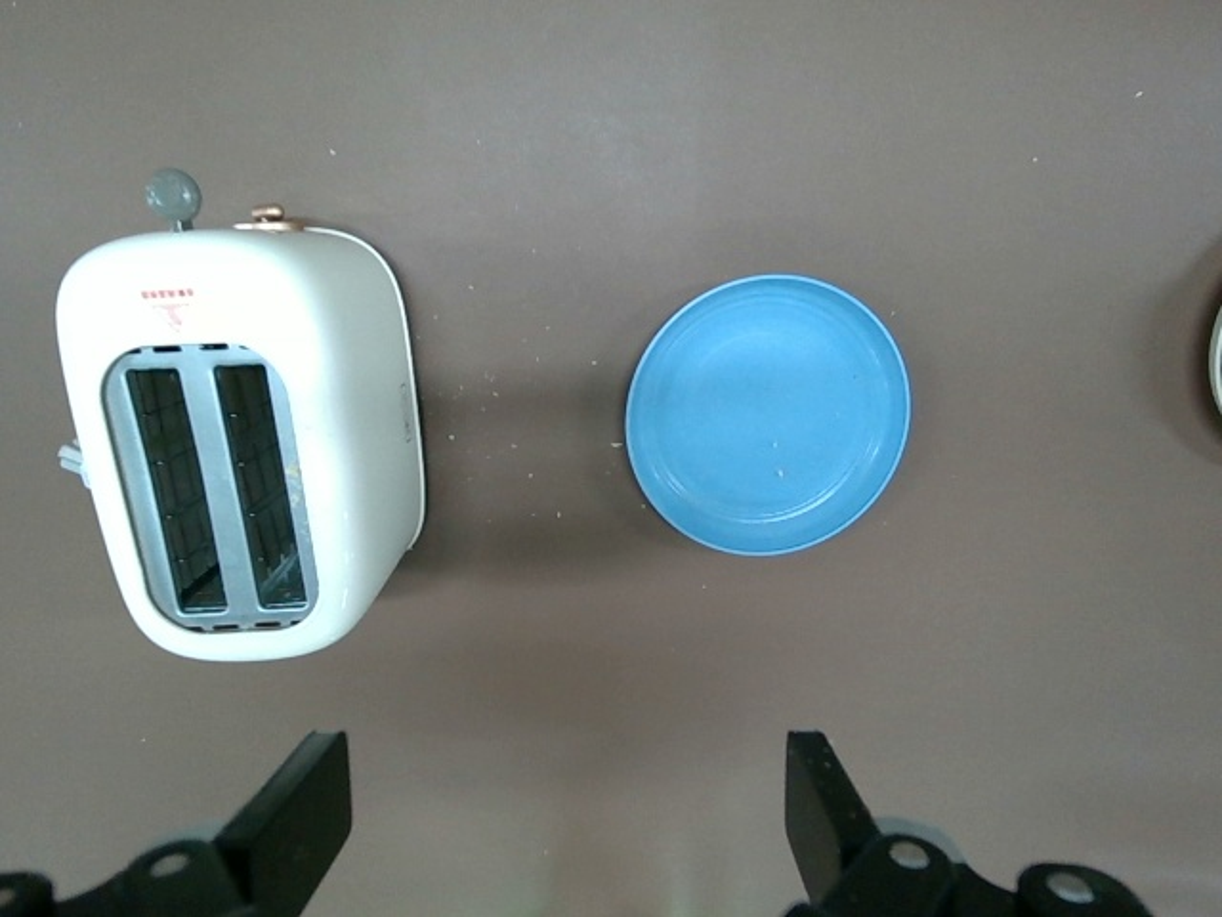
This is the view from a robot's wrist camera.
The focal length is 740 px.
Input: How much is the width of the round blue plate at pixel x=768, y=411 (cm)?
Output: 19.9 centimeters
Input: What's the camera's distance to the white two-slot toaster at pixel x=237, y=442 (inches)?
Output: 14.6 inches
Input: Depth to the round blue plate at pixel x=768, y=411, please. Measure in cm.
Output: 52.9 centimeters
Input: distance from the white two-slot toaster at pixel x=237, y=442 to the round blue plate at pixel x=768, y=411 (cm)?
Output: 34.0 centimeters
